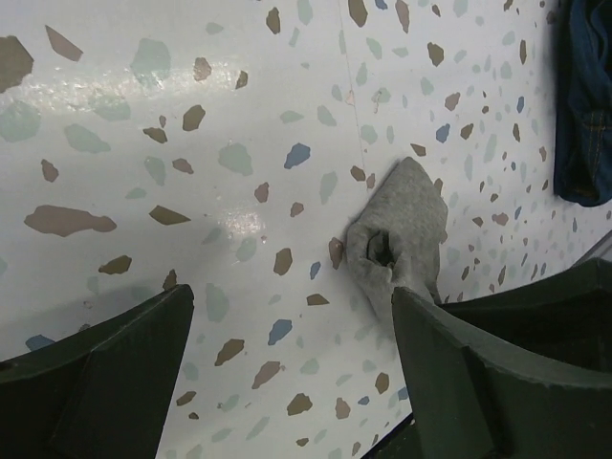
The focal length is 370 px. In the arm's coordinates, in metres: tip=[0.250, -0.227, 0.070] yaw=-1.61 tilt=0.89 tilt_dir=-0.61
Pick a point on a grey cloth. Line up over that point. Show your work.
Grey cloth: pixel (394, 239)
Going straight down, the gripper lands at: (232, 265)
Error right in the image ≈ 0.108 m
Error up in the image ≈ 0.007 m
Image right, in the arm's axes = (cos(yaw), sin(yaw)) = (cos(-1.61), sin(-1.61)) = (-0.039, -0.999)
Image up, in the arm's axes = (-sin(yaw), cos(yaw)) = (0.999, -0.039)
Move = error right × image right + error up × image up = 0.108 × (-0.039, -0.999) + 0.007 × (0.999, -0.039) = (0.003, -0.108) m
Target = tip + move = (0.250, -0.227) + (0.003, -0.108) = (0.253, -0.335) m
Distance to move = √(0.003² + (-0.108)²) = 0.108 m
Lined up to begin with (within 0.02 m)? 0.108 ≥ 0.02, so no
